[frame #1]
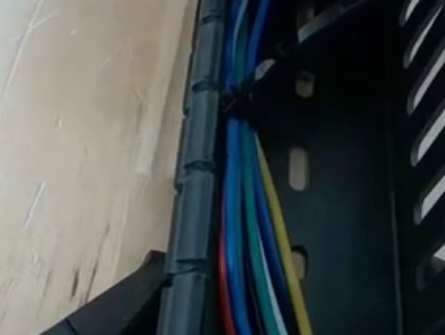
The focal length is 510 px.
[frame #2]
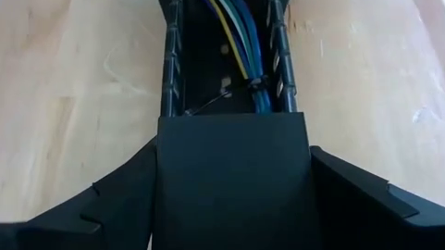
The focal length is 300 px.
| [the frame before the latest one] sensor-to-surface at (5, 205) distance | 11.1 centimeters. |
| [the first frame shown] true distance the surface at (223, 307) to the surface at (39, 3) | 9.4 centimeters. |
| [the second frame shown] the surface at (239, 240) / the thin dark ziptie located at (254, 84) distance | 7.4 centimeters. |
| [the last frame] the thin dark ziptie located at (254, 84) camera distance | 13.6 centimeters. |
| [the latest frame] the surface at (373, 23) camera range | 16.5 centimeters. |
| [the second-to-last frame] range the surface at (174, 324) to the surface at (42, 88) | 7.8 centimeters. |
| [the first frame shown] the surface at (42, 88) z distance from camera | 12.5 centimeters. |
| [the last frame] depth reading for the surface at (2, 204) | 13.6 centimeters. |
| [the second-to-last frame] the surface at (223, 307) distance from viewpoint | 9.4 centimeters. |
